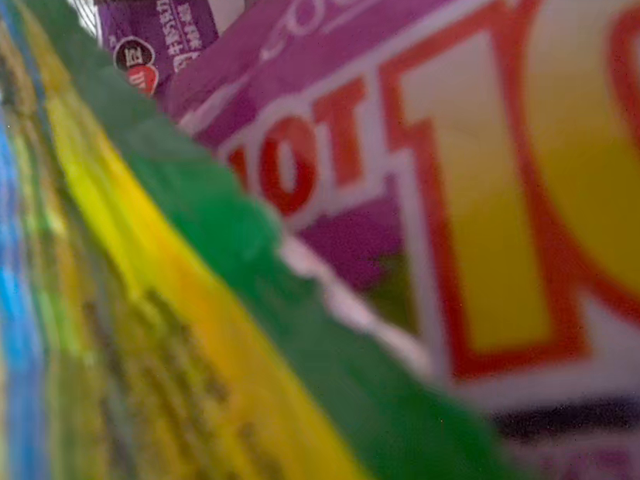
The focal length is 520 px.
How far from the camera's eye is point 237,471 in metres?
0.060

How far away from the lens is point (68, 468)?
0.190ft

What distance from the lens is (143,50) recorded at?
131 mm

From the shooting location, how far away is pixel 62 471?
5.8cm
